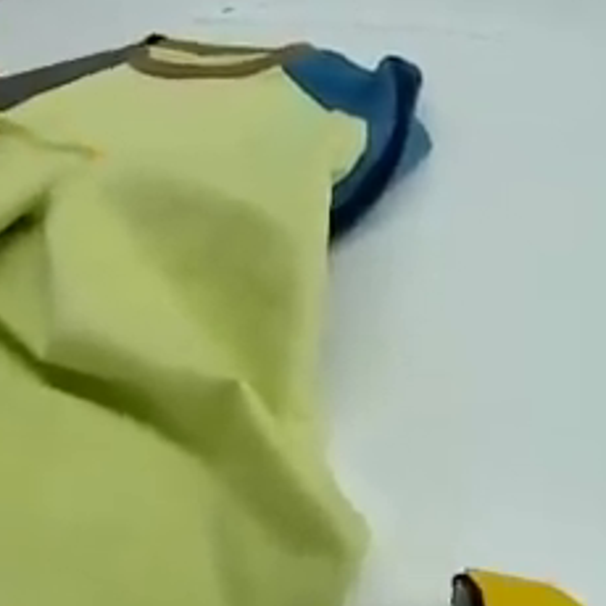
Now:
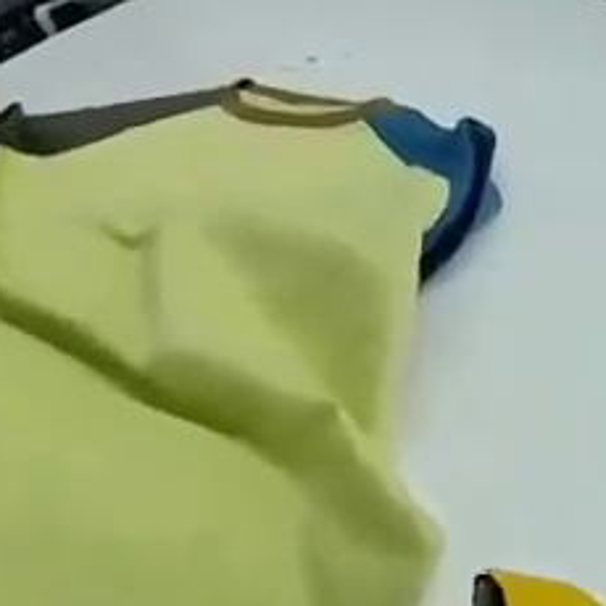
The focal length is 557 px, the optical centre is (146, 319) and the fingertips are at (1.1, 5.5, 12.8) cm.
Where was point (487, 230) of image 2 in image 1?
[413, 175]
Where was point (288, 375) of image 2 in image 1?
[191, 350]
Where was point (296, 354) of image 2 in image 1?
[199, 326]
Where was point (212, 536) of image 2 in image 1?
[117, 533]
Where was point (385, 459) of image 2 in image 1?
[295, 440]
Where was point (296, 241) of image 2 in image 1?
[200, 199]
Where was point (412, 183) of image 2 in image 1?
[328, 127]
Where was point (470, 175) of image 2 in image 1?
[392, 115]
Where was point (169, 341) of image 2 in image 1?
[70, 318]
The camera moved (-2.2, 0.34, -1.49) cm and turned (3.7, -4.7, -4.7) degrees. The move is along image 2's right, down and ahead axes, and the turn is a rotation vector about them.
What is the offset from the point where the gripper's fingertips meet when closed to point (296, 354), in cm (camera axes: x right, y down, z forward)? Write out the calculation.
Match in image 1: (199, 326)
Lens distortion: too large to triangulate
Depth by eye ≈ 19.5 cm
Right of the camera ≈ 5.4 cm
Down from the camera ≈ 1.2 cm
Offset = (right, down, depth) - fingertips = (5.4, 1.2, 19.5) - (1.1, 5.5, 12.8) = (4.3, -4.3, 6.7) cm
Between the fingers? no
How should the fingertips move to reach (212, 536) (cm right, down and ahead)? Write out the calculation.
Match in image 1: (117, 533)
Lens distortion: too large to triangulate
Depth by eye ≈ 16.4 cm
Right of the camera ≈ 2.1 cm
Down from the camera ≈ 6.8 cm
Offset = (right, down, depth) - fingertips = (2.1, 6.8, 16.4) - (1.1, 5.5, 12.8) = (1.0, 1.3, 3.6) cm
Between the fingers? no
